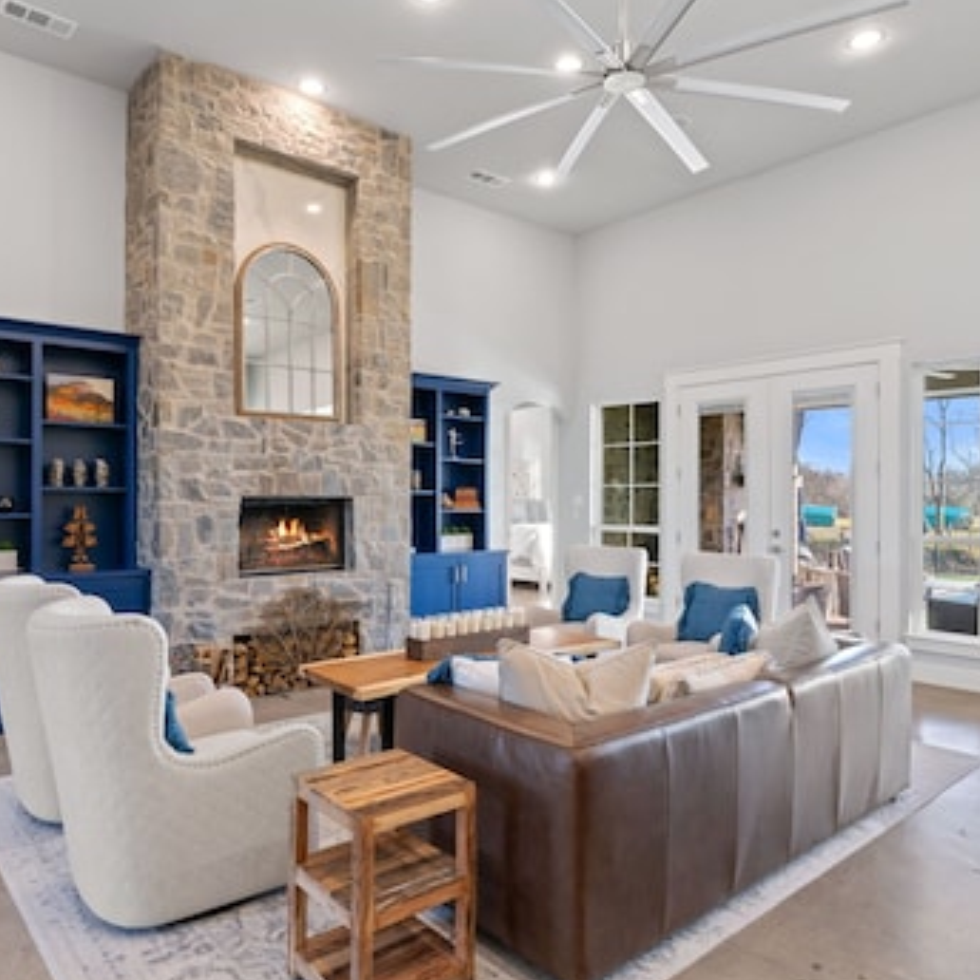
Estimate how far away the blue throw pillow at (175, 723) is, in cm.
248.3
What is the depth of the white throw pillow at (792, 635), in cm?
310.0
